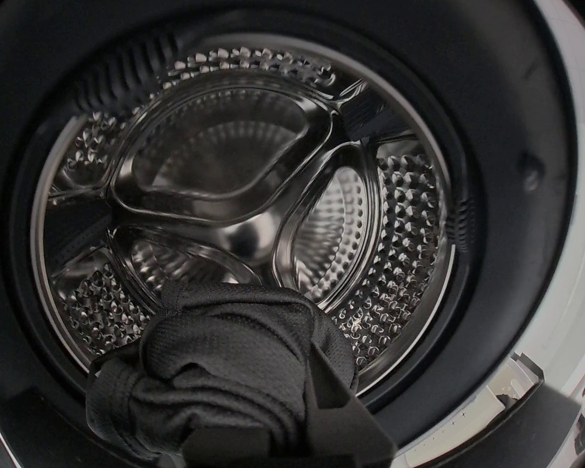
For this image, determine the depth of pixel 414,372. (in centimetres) 12.8 centimetres.
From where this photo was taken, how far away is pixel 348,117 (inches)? 10.6 inches.
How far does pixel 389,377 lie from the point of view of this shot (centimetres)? 14.3 centimetres.
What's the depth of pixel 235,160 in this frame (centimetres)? 26.8 centimetres.
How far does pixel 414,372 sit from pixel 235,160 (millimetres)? 347 millimetres.
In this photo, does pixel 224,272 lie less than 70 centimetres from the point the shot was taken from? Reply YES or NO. YES.
